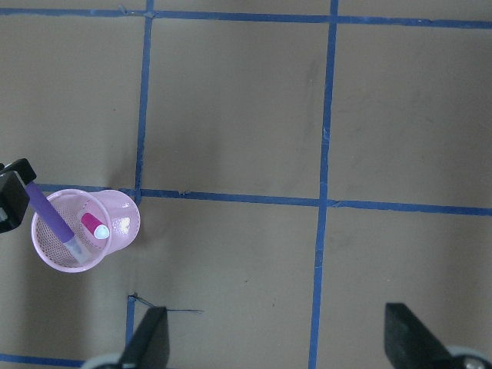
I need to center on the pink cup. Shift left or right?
left
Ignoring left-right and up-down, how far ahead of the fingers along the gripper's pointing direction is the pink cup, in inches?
9.9 inches
